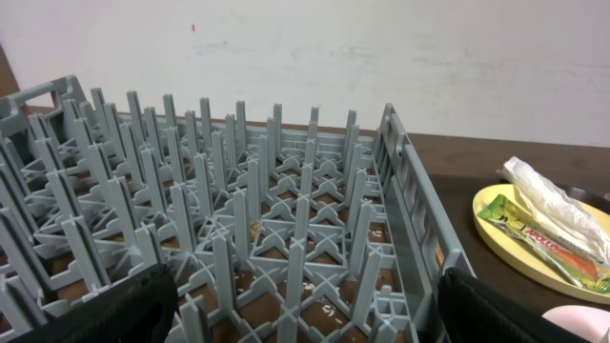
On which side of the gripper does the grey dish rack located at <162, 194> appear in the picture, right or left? left
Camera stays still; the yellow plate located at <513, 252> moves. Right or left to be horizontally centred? left
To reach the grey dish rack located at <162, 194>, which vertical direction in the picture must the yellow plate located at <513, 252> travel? up
